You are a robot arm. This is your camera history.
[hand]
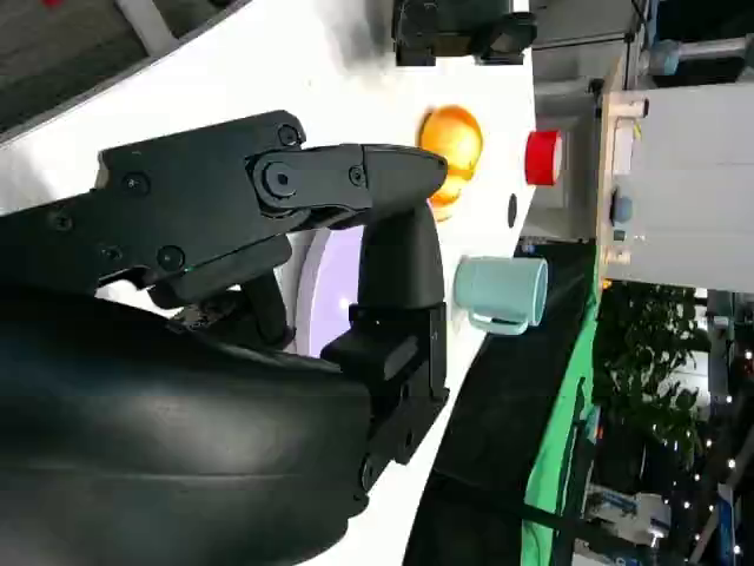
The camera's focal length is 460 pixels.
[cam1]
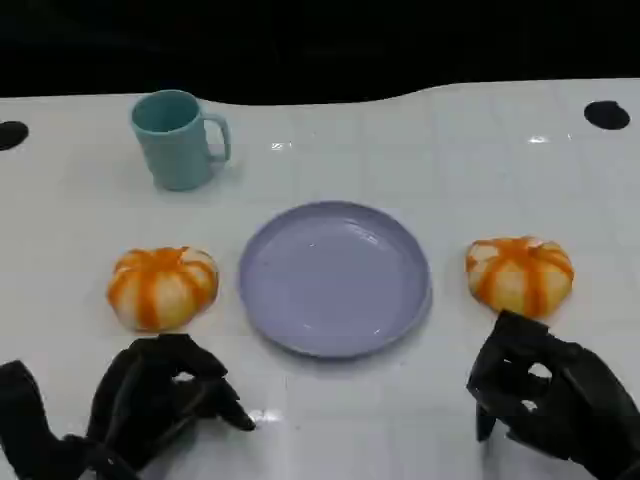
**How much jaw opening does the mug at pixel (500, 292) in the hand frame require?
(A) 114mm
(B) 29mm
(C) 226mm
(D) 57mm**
A

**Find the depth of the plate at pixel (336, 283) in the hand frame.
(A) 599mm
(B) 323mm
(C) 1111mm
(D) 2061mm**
B

